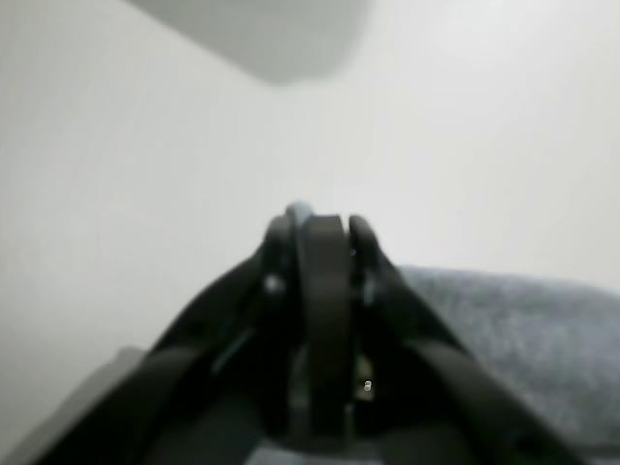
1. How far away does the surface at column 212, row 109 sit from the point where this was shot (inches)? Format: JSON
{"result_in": 10.3}
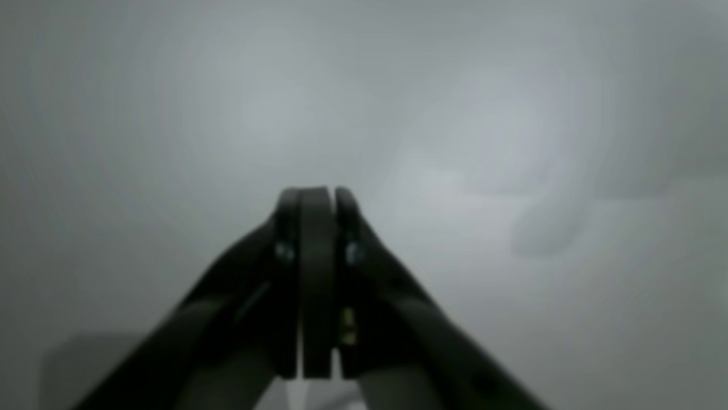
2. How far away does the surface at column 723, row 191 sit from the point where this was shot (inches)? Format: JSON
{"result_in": 6.7}
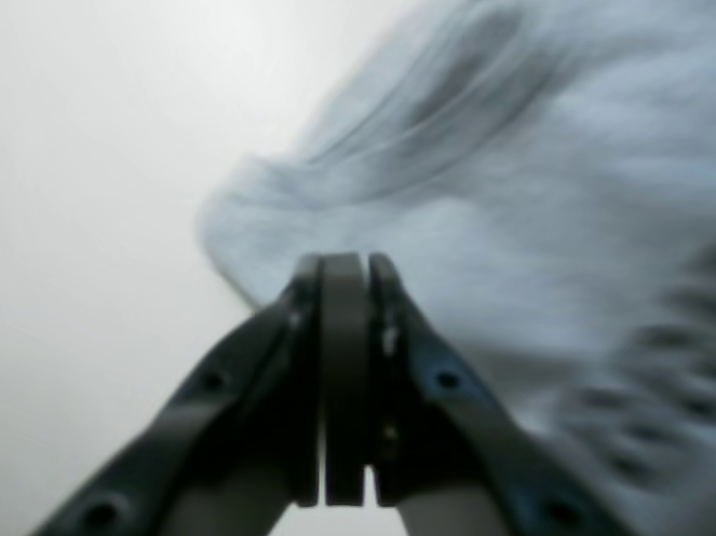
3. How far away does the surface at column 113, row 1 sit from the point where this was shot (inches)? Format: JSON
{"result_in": 15.8}
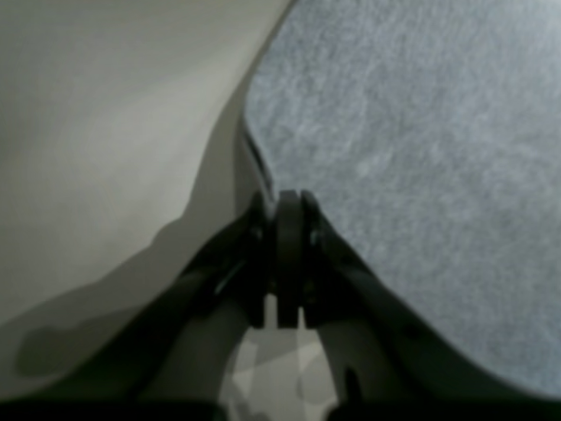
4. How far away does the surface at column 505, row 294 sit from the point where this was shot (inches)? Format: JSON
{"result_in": 7.1}
